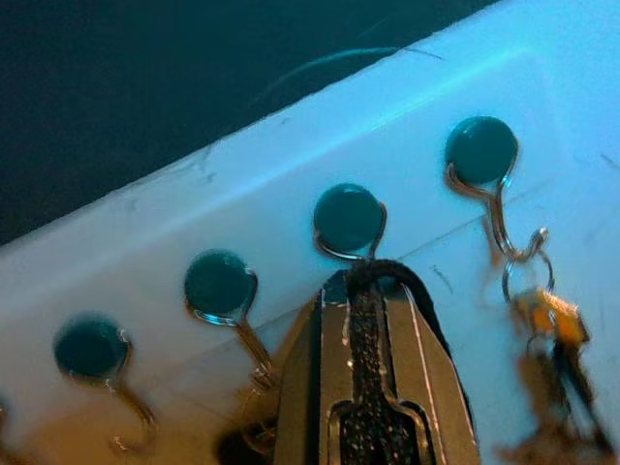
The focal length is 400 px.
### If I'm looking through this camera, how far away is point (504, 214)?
around 5.0 in

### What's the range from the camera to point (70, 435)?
around 5.1 in

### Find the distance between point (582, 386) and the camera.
around 5.1 in

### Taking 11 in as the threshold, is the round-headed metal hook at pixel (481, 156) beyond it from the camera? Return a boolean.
false

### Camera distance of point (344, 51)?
around 4.5 in

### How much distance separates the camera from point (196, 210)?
around 4.6 in

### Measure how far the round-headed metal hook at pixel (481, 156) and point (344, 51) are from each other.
around 2.0 in

